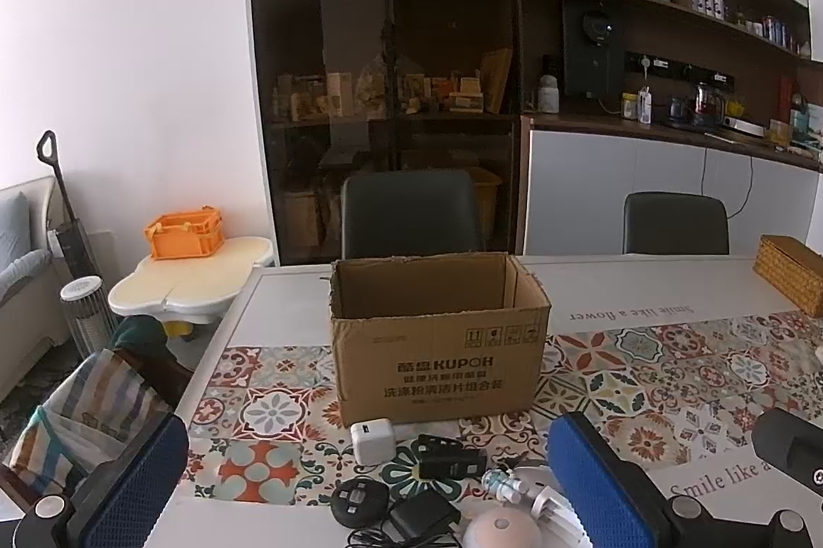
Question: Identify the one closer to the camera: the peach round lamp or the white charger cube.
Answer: Should be the peach round lamp.

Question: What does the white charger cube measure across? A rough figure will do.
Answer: My estimate is 46 millimeters.

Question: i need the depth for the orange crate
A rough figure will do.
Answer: Estimated at 1632 millimeters.

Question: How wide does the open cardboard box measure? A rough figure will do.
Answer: About 231 millimeters across.

